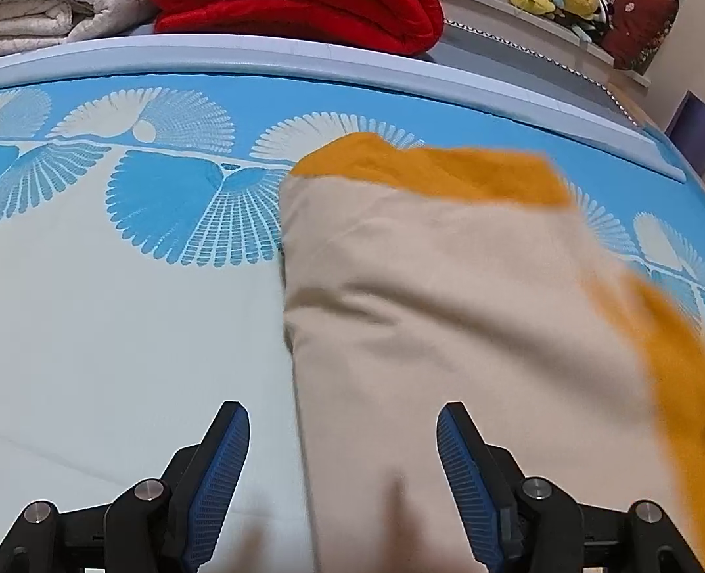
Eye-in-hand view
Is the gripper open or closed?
The gripper is open.
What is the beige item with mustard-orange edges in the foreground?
A piece of cloth
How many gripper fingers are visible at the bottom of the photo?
Two fingers
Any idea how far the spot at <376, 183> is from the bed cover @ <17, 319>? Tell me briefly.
Somewhere around 30.5 centimetres.
